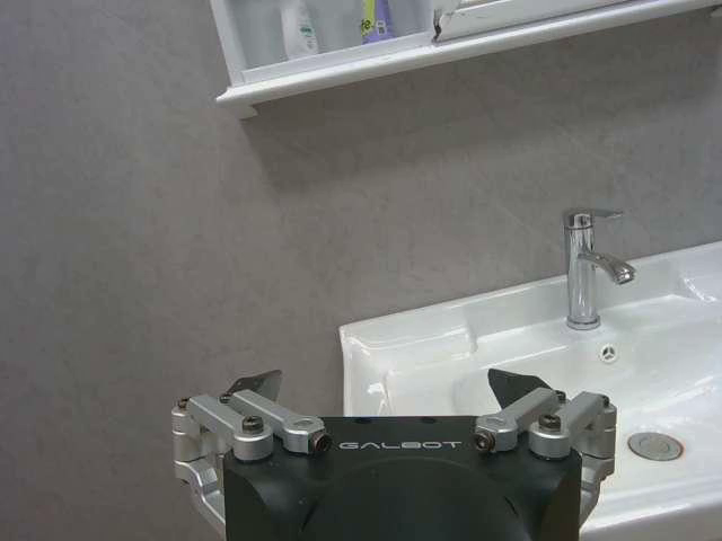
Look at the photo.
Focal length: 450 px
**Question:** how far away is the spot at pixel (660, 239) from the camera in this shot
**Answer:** 77.2 cm

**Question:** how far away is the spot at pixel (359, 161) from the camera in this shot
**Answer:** 71.2 cm

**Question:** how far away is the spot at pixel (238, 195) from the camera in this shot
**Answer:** 71.3 cm

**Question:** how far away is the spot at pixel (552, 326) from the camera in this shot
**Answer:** 74.0 cm

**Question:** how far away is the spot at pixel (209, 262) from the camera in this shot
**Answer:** 73.5 cm

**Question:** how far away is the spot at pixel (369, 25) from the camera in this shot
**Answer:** 59.6 cm

